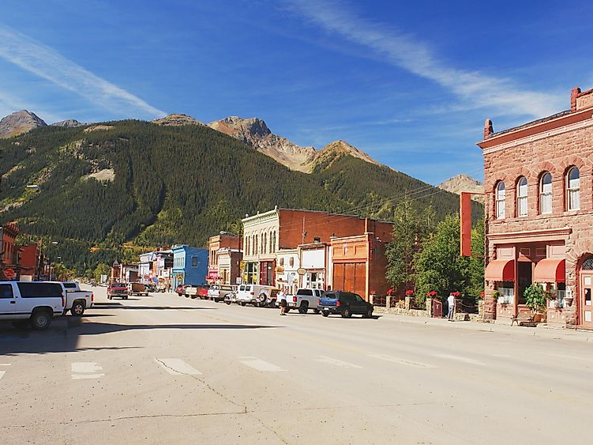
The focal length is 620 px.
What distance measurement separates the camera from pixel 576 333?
27.8 meters

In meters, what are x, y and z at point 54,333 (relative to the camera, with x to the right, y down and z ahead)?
(-8.56, 3.93, 21.93)

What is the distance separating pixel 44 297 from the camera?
23187 millimetres

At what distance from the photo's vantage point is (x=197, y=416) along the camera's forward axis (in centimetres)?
870

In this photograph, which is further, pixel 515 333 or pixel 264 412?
pixel 515 333

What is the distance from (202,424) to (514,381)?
289 inches

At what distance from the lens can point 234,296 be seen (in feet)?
198

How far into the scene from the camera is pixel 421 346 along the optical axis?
2050 cm

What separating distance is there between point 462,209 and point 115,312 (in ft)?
72.0

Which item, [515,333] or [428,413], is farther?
[515,333]

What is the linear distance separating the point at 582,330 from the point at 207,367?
22.2 metres

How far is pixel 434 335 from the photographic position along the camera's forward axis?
26.3 m

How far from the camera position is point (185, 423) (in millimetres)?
8251

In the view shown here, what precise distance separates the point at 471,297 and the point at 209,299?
3533cm

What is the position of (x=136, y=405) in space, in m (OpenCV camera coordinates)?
(-2.41, 2.77, 9.38)

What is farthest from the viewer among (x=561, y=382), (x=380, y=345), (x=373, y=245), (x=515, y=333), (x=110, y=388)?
(x=373, y=245)

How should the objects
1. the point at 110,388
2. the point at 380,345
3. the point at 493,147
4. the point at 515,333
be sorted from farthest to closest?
the point at 493,147
the point at 515,333
the point at 380,345
the point at 110,388

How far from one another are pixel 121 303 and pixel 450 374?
4547 centimetres

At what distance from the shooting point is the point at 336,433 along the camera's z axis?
784 cm

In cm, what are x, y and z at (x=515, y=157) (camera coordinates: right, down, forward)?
(1224, -362, 3500)

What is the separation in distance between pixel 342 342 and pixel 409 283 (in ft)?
107

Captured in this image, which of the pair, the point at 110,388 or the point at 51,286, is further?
the point at 51,286

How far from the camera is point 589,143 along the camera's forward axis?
30.7 m
